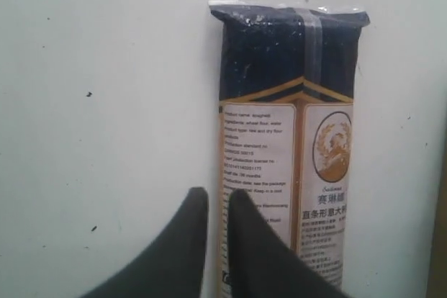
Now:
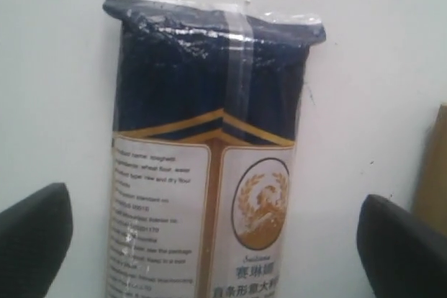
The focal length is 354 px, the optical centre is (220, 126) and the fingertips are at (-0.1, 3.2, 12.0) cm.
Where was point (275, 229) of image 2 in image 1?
[344, 167]
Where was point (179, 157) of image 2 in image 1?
[273, 113]
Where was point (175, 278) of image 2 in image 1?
[275, 204]
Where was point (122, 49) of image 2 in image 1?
[227, 40]
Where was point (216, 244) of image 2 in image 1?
[303, 177]
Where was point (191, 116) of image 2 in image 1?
[280, 83]
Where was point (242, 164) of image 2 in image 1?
[319, 117]
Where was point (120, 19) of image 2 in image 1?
[222, 19]
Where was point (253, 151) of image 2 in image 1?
[326, 107]
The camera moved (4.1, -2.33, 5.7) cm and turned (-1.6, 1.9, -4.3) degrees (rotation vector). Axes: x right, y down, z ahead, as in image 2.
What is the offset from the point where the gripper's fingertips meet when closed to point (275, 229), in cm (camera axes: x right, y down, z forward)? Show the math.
In image 1: (344, 167)
Lens distortion: small
Without the rotation = (344, 167) rotated by (1.6, -1.9, 4.3) degrees = (328, 165)
Parallax in y = 165 - 229 = -64 px
Pixels from centre = 165 - 126 = 39 px
Depth = (focal length * move down - pixels from centre * move ahead) / parallax = (354 * (-2.33) - 39 * 5.7) / (-64) = (-824.82 - 222.3) / (-64) = -1047.12 / (-64) = 16.4 cm
Right of the camera = (x - centre x) * depth / focal length = (275 - 220) * 16.4 / 354 = 2.5 cm
Down from the camera = (y - centre y) * depth / focal length = (229 - 126) * 16.4 / 354 = 4.8 cm
Offset = (right, down, depth) - fingertips = (2.5, 4.8, 16.4) - (-0.1, 3.2, 12.0) = (2.6, 1.6, 4.4) cm
Would closing now pinch that exact spot? no
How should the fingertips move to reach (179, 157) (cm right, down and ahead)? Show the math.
In image 1: (273, 113)
Lens distortion: small
Without the rotation = (273, 113) rotated by (1.6, -1.9, 4.3) degrees = (262, 107)
Parallax in x = 262 - 179 = 83 px
Pixels from centre = 262 - 220 = 42 px
Depth = (focal length * move right - pixels from centre * move ahead) / parallax = (354 * 4.1 - 42 * 5.7) / 83 = (1451.4 - 239.4) / 83 = 1212 / 83 = 14.6 cm
Right of the camera = (x - centre x) * depth / focal length = (179 - 220) * 14.6 / 354 = -1.7 cm
Down from the camera = (y - centre y) * depth / focal length = (157 - 126) * 14.6 / 354 = 1.3 cm
Offset = (right, down, depth) - fingertips = (-1.7, 1.3, 14.6) - (-0.1, 3.2, 12.0) = (-1.6, -1.9, 2.6) cm
Would closing now pinch that exact spot? no
